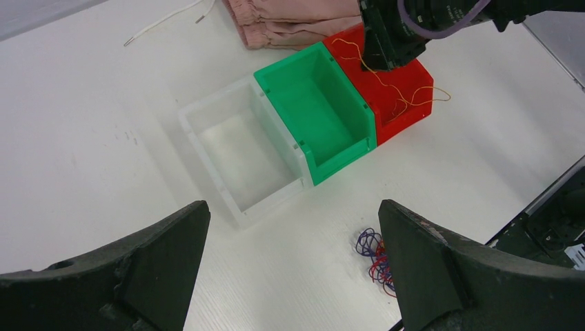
The true width of the white bin is 4.7 inches.
At its longest, the white bin measures roughly 6.9 inches.
